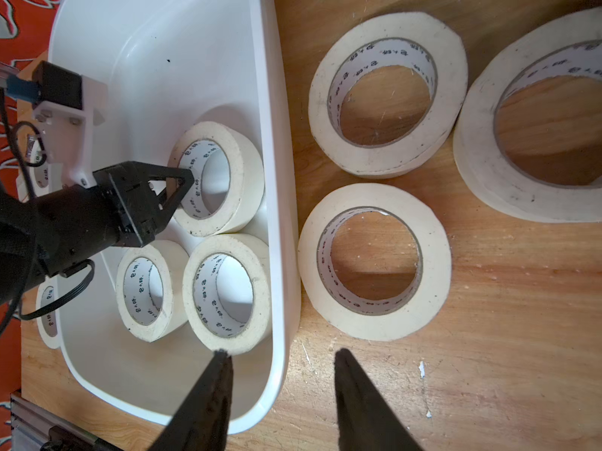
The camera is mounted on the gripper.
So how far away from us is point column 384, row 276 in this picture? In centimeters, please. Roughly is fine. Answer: 24 centimetres
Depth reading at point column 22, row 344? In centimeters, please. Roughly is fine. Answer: 54 centimetres
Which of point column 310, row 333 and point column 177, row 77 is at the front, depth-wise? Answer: point column 310, row 333
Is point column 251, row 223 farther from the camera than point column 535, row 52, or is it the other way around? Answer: point column 251, row 223
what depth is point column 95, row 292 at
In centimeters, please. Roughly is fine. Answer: 33 centimetres
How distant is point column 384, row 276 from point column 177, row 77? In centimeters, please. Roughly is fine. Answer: 36 centimetres
